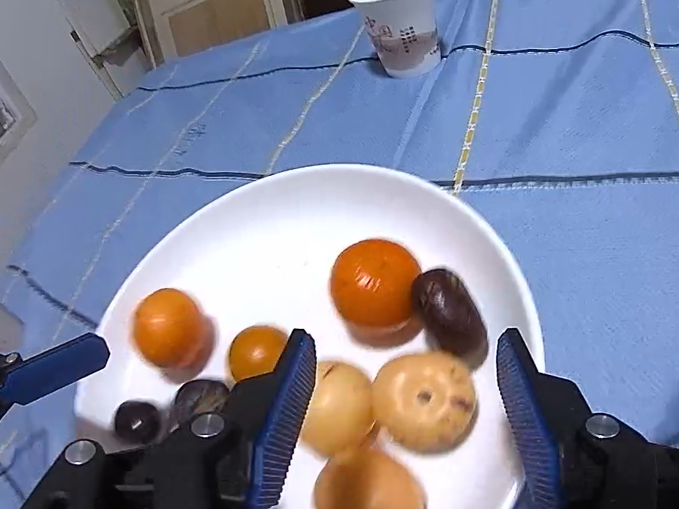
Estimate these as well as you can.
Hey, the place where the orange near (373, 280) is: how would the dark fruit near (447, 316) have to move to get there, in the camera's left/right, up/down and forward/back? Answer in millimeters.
31 left / 12 up / 22 forward

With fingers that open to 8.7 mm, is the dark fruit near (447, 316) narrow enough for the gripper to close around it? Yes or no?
No

